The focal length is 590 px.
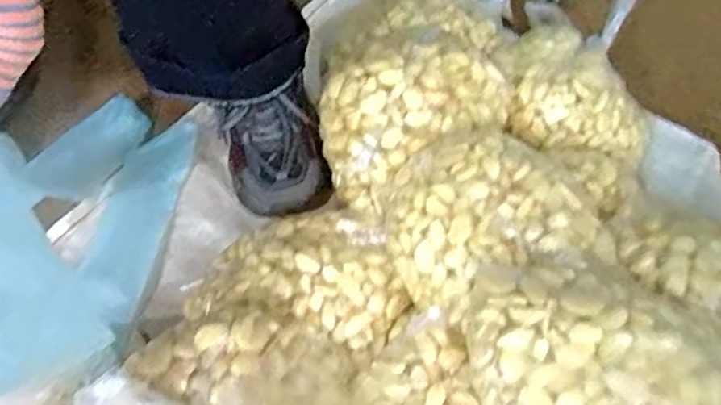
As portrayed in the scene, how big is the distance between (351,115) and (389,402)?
252 millimetres

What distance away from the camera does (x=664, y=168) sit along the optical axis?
0.631m

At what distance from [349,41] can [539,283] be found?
35.7 cm

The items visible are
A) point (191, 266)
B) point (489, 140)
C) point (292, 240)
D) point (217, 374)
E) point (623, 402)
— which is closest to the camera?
point (623, 402)

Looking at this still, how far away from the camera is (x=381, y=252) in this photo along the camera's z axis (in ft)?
1.782

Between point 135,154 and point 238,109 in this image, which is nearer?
point 238,109

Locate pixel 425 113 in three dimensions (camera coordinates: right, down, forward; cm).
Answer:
(5.9, -8.1, 53.6)

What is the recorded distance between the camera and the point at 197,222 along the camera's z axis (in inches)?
24.64

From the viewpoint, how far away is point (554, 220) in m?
0.460

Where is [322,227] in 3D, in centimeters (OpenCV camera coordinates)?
(-3.7, 2.4, 56.4)

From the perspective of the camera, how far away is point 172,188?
640mm

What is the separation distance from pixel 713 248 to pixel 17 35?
1.616 ft

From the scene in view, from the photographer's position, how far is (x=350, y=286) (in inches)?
20.84

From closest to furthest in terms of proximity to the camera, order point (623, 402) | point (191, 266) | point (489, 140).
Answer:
point (623, 402) < point (489, 140) < point (191, 266)

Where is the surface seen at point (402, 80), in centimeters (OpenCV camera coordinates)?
(3.8, -11.3, 54.2)

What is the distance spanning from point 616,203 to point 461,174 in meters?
0.169

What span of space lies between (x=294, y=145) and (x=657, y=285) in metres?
0.346

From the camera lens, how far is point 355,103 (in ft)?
1.761

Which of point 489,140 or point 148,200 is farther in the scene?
point 148,200

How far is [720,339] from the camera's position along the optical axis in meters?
0.413

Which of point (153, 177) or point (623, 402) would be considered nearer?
point (623, 402)

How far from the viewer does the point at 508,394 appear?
1.341 ft
